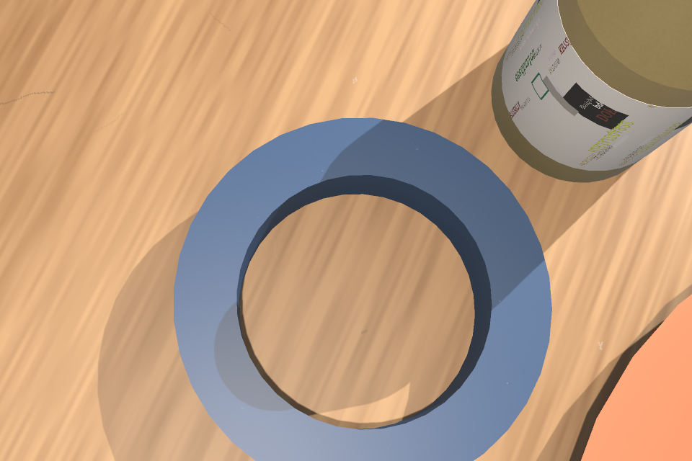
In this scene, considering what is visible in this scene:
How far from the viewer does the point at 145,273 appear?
0.29 meters

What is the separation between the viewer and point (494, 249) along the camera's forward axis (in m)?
0.28

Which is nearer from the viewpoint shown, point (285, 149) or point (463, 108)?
point (285, 149)

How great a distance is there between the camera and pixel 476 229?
0.28 meters

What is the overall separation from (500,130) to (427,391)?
9.1 cm

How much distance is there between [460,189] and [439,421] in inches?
2.76

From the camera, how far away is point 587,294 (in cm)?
30.3

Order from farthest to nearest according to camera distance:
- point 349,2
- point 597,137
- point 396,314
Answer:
point 349,2 > point 396,314 > point 597,137

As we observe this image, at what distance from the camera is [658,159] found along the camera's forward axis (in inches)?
12.38

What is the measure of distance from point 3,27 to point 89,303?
0.10 metres

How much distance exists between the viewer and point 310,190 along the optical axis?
0.28 metres

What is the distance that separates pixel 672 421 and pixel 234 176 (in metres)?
0.15

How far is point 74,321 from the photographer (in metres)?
0.29

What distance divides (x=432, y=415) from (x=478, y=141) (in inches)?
3.81

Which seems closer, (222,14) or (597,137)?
(597,137)

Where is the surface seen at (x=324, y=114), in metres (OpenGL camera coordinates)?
(-0.007, 0.039, -0.309)

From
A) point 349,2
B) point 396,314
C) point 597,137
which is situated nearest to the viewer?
point 597,137

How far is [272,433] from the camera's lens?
262 millimetres

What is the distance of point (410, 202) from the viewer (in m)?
0.30

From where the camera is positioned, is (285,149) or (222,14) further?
(222,14)

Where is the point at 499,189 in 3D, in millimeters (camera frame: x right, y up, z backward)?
(47, 13, -283)

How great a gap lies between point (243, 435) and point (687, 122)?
152mm

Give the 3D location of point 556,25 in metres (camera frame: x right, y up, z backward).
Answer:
(0.056, 0.054, -0.243)
